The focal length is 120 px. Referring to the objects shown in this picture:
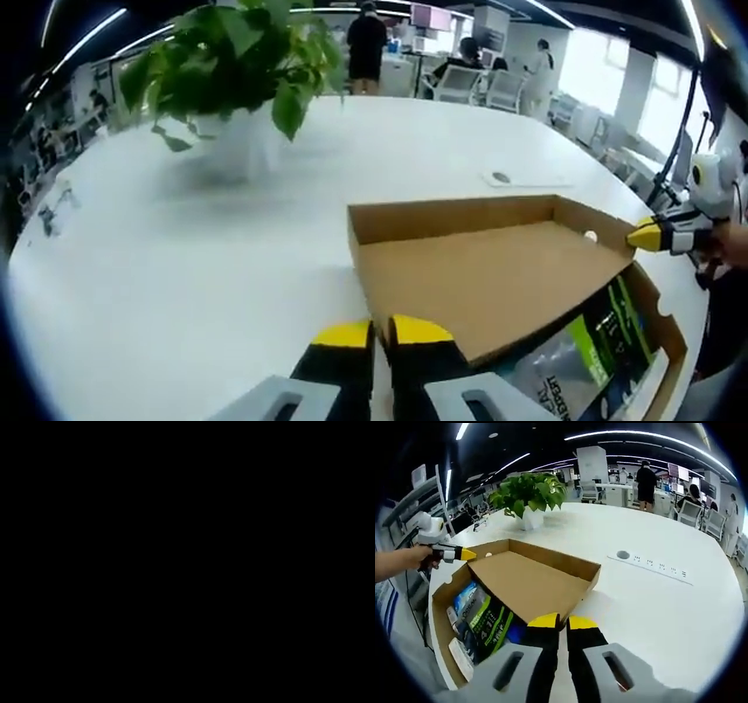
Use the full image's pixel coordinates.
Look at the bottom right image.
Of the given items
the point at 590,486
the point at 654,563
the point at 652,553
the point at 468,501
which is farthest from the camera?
the point at 468,501

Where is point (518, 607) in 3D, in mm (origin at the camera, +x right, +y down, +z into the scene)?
(-59, 64, 153)

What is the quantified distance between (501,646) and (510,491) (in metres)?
0.511

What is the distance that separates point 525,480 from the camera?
41.3 centimetres

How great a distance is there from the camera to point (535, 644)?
0.062 metres

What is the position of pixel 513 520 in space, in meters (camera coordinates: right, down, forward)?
(-0.344, -0.289, 0.805)

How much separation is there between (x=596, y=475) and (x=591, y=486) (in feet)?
7.679

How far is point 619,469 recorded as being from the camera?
13.068 feet

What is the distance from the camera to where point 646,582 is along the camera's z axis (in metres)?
0.240

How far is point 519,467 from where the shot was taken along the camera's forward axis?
4.665m

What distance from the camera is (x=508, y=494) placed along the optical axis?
42.4cm

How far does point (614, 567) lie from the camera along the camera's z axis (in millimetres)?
300

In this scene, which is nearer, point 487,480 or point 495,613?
point 495,613

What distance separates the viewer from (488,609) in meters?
0.171

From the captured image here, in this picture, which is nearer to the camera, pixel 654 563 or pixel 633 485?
pixel 654 563

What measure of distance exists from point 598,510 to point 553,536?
1.336ft

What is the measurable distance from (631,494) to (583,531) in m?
2.843
